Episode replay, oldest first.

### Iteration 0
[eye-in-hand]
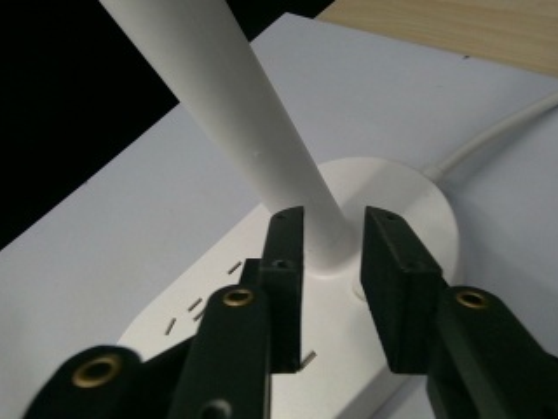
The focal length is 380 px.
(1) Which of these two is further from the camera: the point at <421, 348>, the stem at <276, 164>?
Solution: the stem at <276, 164>
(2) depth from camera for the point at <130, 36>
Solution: approximately 81 millimetres

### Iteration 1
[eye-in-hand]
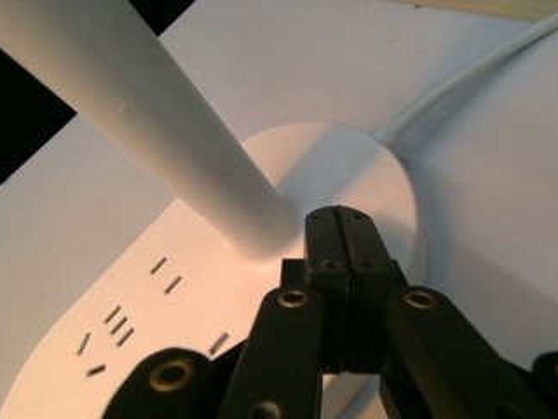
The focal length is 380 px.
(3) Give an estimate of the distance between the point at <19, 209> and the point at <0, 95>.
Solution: approximately 117 millimetres

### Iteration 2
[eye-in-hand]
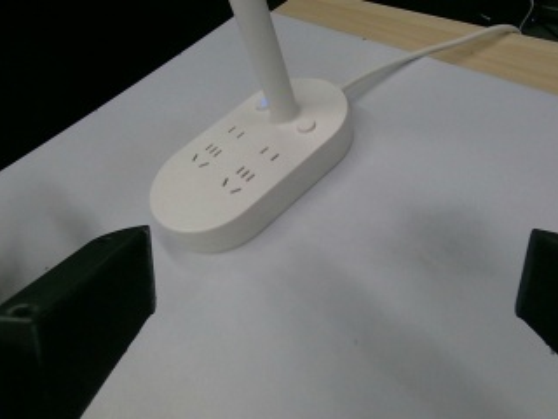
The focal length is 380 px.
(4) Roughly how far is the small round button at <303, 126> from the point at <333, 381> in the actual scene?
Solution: approximately 179 millimetres
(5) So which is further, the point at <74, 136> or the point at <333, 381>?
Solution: the point at <74, 136>
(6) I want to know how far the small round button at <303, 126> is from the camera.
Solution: approximately 289 millimetres
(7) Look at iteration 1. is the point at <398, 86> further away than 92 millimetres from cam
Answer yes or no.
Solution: yes
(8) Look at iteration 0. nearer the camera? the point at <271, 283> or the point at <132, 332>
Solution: the point at <271, 283>
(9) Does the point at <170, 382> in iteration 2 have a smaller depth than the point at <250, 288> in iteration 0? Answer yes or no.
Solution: no
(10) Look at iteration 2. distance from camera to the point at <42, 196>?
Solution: approximately 385 millimetres
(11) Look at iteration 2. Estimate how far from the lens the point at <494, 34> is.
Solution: approximately 371 millimetres
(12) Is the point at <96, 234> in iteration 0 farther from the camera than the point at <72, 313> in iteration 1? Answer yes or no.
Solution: yes
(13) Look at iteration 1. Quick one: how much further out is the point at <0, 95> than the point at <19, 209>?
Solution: approximately 48 millimetres
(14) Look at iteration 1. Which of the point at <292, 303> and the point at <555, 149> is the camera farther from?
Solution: the point at <555, 149>
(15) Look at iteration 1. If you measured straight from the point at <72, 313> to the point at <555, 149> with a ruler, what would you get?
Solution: approximately 196 millimetres
